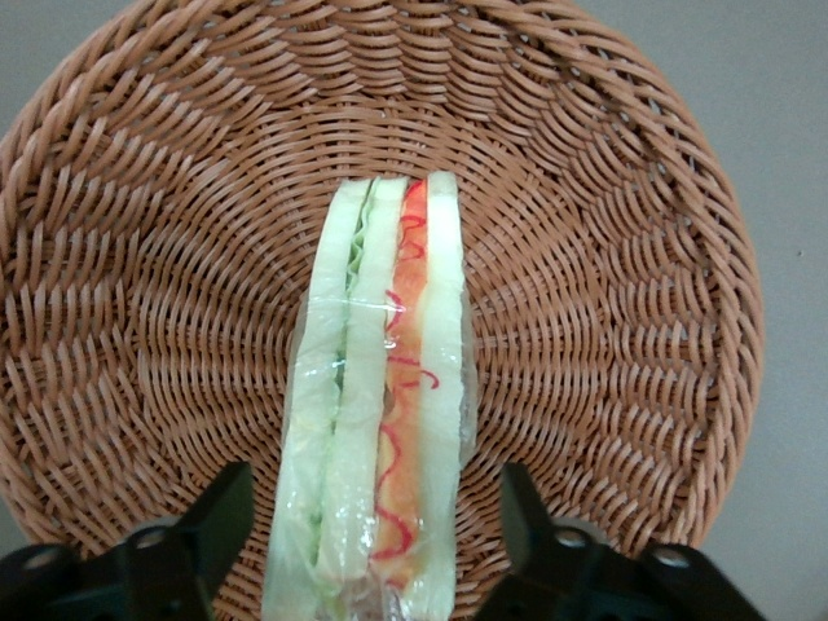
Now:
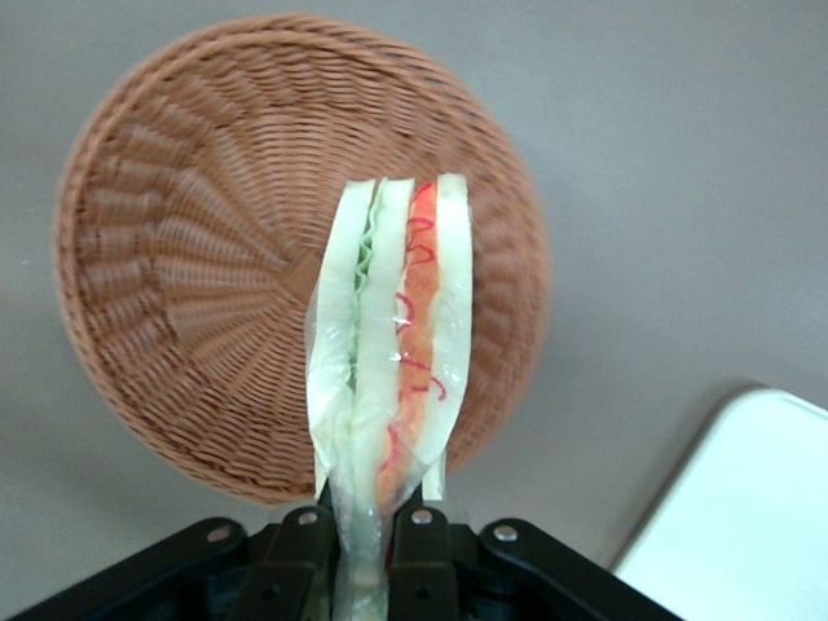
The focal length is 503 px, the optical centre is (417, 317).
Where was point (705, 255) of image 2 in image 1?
out of view
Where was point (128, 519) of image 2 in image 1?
out of view
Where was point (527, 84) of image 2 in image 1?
[718, 133]
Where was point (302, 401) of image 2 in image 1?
hidden
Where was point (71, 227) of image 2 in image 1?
[4, 218]
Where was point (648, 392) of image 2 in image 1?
[792, 570]
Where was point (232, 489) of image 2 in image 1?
out of view
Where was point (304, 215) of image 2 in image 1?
hidden
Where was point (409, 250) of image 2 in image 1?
moved
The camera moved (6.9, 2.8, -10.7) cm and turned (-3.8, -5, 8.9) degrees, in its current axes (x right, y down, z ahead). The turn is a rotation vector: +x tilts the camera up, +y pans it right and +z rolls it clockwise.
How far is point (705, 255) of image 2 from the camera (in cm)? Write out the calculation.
In image 1: out of view, so can't triangulate
Estimated depth ~ 32.9 cm
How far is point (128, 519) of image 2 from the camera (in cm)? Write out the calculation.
In image 1: out of view, so can't triangulate
Estimated depth ~ 40.2 cm
